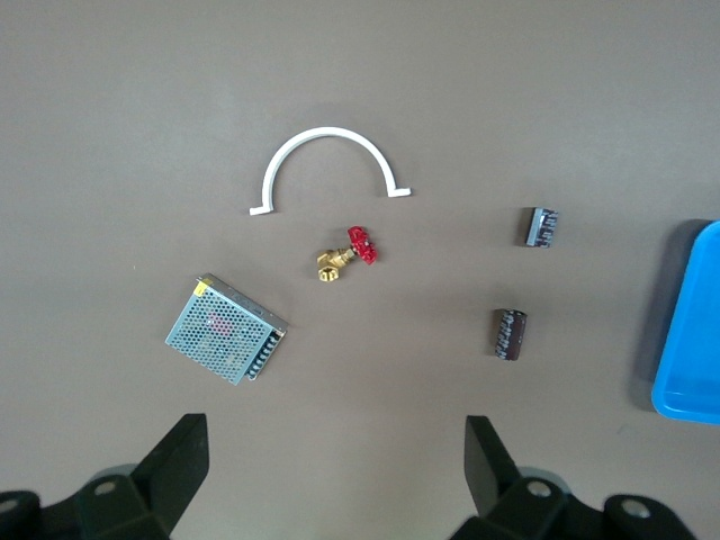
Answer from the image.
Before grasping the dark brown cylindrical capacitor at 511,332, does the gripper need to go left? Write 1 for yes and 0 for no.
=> 0
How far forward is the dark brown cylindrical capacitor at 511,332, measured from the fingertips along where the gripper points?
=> 0.389 metres
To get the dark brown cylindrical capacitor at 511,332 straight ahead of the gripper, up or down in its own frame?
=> down
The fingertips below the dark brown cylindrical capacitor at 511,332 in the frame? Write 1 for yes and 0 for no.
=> 1
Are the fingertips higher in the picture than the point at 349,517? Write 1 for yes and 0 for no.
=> 1
